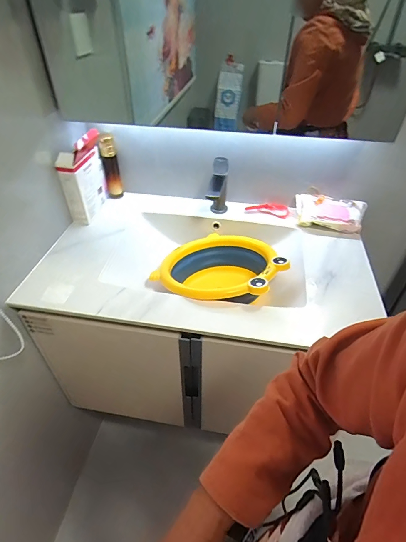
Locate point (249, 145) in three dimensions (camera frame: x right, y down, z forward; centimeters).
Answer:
(11.5, -31.0, 78.3)

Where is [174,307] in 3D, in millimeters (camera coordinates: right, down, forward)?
(-63, 78, 691)

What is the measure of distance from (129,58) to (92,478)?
153.1 cm

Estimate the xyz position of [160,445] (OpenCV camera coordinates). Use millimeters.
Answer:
(-166, 680, 1237)

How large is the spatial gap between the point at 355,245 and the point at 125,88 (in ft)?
3.21

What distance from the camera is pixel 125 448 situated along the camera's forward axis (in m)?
1.22

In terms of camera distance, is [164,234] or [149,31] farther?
[149,31]

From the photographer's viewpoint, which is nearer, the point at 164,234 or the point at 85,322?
the point at 85,322

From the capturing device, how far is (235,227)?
0.96 metres

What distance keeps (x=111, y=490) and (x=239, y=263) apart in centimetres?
96.4

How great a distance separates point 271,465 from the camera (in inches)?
11.92

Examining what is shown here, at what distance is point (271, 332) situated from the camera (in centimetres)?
63.9

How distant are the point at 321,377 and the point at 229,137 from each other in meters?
0.62

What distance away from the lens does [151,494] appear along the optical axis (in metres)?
1.16

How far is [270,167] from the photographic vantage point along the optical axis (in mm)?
868

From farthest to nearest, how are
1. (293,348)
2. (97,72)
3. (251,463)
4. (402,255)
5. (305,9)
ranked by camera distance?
(305,9) → (97,72) → (402,255) → (293,348) → (251,463)

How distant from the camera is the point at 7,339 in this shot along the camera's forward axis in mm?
653

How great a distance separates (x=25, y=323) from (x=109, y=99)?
90.4 cm

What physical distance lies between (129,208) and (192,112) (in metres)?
1.73

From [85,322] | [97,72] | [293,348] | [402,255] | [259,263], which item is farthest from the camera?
[97,72]

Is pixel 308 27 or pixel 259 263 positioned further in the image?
pixel 308 27

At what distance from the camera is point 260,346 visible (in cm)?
64.8

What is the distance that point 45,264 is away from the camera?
791 mm
